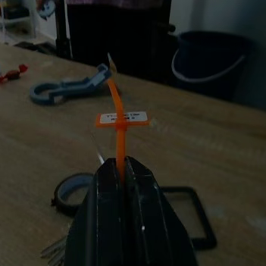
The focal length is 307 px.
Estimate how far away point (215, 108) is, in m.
0.474
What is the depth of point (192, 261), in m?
0.066
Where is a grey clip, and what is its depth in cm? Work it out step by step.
Location: (69, 88)
Opposite edges: (31, 99), (111, 74)
Span in pixels = sqrt((111 - 31)^2 + (99 - 74)^2) = 84 px
Real span ≈ 13.9 cm
Depth = focal length * real span / span in pixels = 307 * 13.9 / 84 = 50.8 cm
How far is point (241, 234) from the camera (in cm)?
28.0
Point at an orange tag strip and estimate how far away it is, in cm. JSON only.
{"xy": [120, 138], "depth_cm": 12.5}
